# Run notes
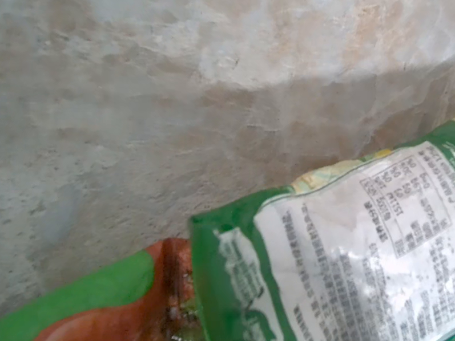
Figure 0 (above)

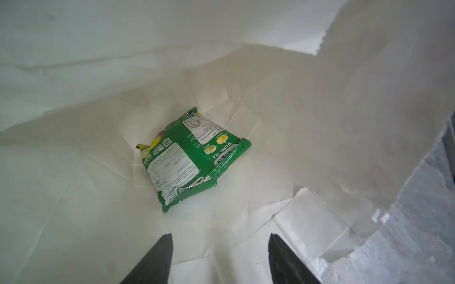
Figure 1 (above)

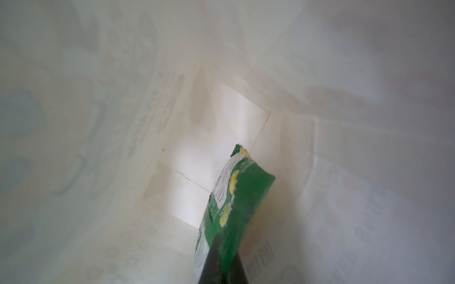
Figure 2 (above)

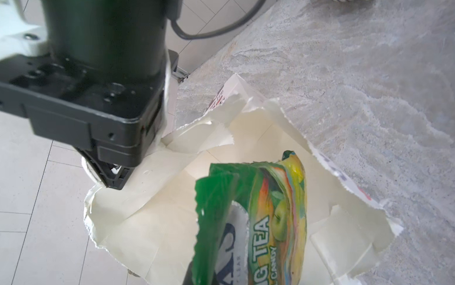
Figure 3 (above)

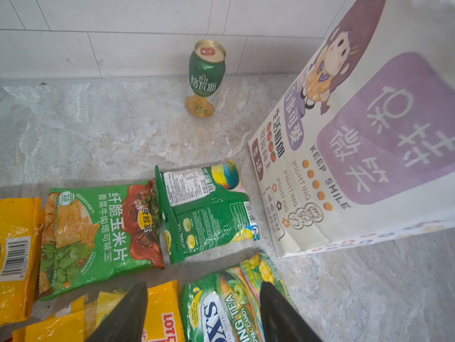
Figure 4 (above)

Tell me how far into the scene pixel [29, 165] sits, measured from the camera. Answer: ~26.8 centimeters
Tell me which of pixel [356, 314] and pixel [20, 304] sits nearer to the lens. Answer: pixel [20, 304]
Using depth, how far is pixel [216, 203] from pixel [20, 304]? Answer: ~24.5 centimeters
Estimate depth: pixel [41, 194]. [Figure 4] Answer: ~25.3 centimeters
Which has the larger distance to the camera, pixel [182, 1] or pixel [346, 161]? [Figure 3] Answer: pixel [346, 161]
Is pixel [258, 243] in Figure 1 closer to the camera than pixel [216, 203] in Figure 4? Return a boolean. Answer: true
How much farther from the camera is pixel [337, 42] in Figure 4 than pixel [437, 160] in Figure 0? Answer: 10.6 centimeters
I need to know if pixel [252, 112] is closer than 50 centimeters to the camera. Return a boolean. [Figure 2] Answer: true
